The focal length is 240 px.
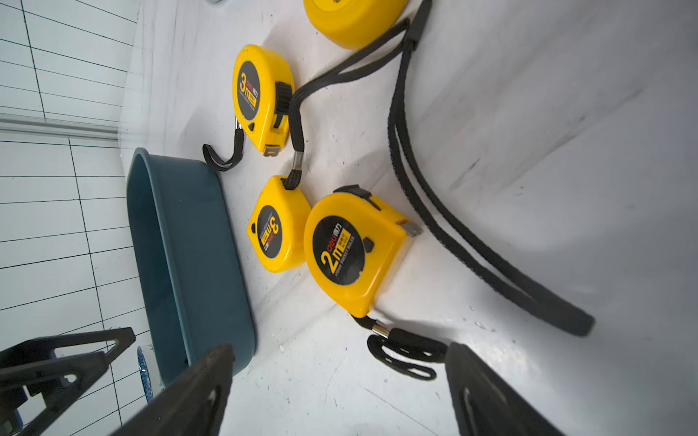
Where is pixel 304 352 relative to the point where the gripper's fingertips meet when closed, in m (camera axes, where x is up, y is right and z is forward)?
(-0.055, -0.030, 0.110)

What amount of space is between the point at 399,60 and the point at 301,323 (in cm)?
18.6

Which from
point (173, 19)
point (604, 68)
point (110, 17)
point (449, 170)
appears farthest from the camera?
point (110, 17)

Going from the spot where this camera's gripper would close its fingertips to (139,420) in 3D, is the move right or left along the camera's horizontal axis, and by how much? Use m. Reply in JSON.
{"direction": "left", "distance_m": 0.049}

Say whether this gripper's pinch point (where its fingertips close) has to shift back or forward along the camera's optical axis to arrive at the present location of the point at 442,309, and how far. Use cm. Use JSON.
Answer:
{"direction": "forward", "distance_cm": 2.7}

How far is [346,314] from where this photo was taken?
0.548 ft

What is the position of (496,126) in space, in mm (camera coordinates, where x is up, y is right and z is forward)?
(34, 63, 98)

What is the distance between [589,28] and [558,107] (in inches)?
0.87

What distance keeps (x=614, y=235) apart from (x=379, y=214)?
0.261 ft

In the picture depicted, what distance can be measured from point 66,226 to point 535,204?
3.072 ft

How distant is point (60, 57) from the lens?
1.583 ft

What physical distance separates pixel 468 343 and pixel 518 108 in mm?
97

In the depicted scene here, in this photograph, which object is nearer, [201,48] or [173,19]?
[201,48]

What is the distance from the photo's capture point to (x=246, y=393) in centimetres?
29.3

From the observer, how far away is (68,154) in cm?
65.9

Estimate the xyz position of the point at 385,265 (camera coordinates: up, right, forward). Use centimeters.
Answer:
(-2.1, 2.1, 11.3)

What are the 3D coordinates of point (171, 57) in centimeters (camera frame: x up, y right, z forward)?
(20.6, -23.1, 33.6)

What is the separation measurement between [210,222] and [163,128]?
255 millimetres

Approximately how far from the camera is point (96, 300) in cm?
62.6

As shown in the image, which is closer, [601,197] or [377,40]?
[601,197]

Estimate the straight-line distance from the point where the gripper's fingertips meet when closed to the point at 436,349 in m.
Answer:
0.057

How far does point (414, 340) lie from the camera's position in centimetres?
13.1

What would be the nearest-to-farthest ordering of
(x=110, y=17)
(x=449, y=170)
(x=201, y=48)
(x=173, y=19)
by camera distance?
(x=449, y=170) < (x=201, y=48) < (x=173, y=19) < (x=110, y=17)

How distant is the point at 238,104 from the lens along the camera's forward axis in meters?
0.183

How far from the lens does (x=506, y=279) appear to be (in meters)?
0.102

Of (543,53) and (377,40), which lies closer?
(543,53)

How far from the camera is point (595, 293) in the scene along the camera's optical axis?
0.085 metres
